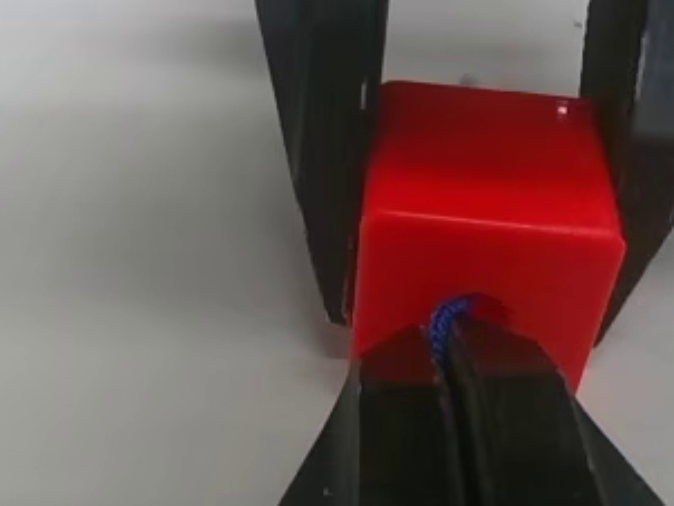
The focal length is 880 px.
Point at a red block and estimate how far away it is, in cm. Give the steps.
Pixel: (489, 203)
Edge pixels: (364, 210), (624, 250)
Span in pixels = sqrt((624 - 364)**2 + (250 - 210)**2) = 263 px
Physical span ~ 2.9 cm
Depth = focal length * physical span / span in pixels = 880 * 2.9 / 263 = 9.7 cm
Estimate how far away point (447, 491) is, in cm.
6.6
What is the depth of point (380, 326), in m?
0.108
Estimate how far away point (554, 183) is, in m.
0.104
